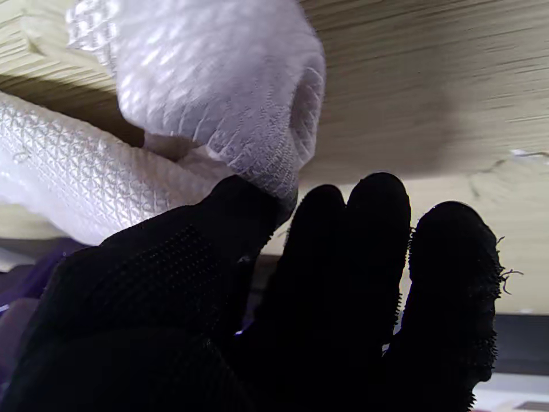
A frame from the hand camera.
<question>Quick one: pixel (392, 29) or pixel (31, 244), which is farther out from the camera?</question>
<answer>pixel (31, 244)</answer>
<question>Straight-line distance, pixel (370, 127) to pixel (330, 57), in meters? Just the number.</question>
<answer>0.035</answer>
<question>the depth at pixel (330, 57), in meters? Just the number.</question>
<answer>0.090</answer>
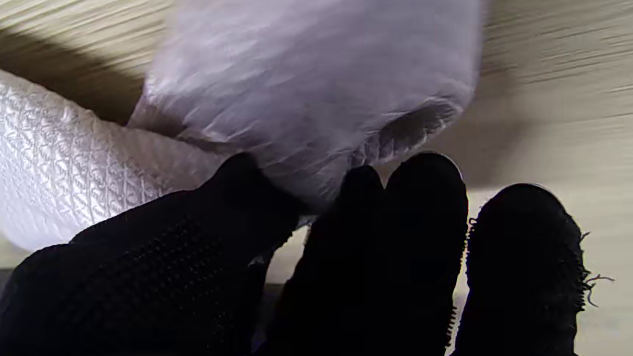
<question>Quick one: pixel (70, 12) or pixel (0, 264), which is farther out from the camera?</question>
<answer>pixel (0, 264)</answer>
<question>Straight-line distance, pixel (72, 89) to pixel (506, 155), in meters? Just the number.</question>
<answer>0.127</answer>
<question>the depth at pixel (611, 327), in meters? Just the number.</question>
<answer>0.317</answer>
